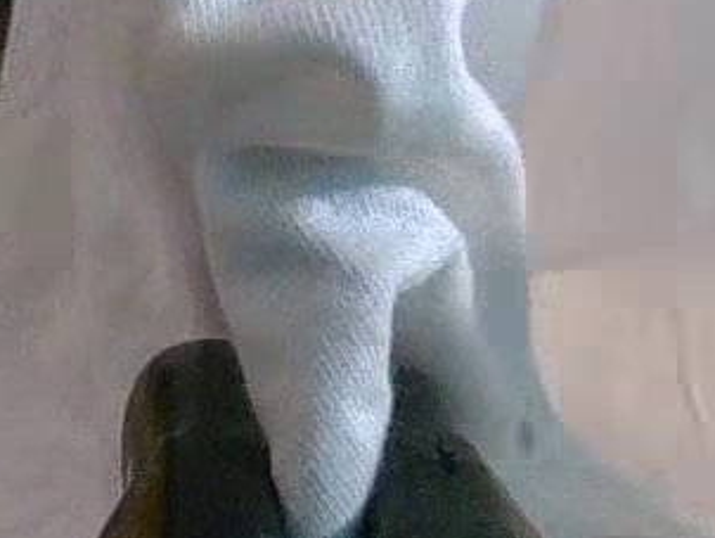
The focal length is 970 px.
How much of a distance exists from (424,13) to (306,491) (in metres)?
0.038

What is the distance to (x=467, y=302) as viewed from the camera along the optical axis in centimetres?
8.6

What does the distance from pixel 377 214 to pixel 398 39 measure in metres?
0.013

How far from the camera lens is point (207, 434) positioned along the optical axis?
6.7 centimetres

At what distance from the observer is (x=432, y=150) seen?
0.081 meters

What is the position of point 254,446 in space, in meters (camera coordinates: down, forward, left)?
(0.013, 0.068, 0.008)

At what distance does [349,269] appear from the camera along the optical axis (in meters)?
0.071

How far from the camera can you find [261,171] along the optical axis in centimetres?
7.5

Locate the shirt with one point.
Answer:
[342,252]

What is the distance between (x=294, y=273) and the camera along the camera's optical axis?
7.2 cm

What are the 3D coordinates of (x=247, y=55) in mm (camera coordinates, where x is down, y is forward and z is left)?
(-16, 75, 9)

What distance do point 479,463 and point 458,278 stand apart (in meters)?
0.018

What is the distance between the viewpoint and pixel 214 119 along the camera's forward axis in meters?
0.077

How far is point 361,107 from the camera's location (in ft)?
0.248
